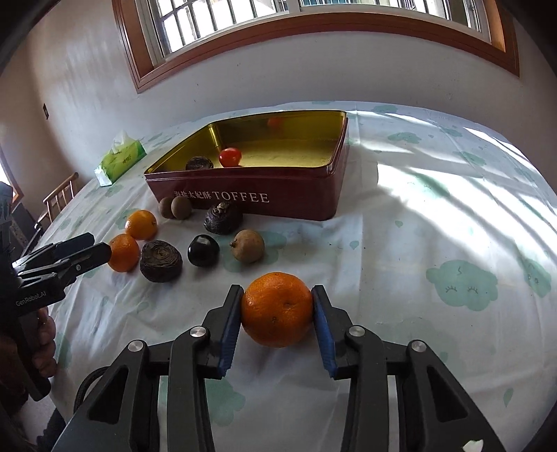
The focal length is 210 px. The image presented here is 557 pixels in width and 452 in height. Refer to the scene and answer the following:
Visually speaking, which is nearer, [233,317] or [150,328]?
[233,317]

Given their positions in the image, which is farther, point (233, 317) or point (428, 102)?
point (428, 102)

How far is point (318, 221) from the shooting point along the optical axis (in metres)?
0.183

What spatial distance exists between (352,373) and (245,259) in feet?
0.361

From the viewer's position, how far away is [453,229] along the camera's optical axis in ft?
0.471

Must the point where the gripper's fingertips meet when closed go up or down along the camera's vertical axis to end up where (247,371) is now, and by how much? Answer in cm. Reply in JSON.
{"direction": "down", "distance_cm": 4.3}

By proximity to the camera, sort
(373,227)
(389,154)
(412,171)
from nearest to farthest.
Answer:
1. (373,227)
2. (412,171)
3. (389,154)

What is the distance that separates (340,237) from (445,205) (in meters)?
0.122

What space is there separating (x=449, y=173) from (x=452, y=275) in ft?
0.529

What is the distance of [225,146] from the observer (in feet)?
1.176

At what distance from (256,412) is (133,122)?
1290mm

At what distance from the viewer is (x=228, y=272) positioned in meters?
0.163

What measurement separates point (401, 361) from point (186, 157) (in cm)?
35.0

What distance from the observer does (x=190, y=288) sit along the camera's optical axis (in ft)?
0.517

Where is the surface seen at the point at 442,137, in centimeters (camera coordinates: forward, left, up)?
(26.9, -29.9, 17.9)

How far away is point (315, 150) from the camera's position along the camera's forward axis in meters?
0.278

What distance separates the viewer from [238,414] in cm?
8.9

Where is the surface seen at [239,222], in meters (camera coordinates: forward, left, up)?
(0.194, 0.034, 0.013)

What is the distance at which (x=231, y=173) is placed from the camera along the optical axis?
7.01 inches

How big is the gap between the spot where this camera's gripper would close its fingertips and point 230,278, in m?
0.046

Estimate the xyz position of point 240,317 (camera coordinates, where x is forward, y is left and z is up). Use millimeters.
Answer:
(104, 19, -41)

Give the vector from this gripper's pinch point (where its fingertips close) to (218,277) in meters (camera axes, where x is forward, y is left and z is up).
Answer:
(0.031, 0.047, 0.005)

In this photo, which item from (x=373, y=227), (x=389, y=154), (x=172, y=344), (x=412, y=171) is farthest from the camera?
(x=389, y=154)

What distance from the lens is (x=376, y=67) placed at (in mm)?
423

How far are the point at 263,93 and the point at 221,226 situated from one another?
0.634 m

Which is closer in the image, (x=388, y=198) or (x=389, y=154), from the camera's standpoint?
(x=388, y=198)

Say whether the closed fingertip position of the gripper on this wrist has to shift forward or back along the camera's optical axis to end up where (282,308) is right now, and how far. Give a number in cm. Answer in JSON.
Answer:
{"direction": "back", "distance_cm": 3.1}
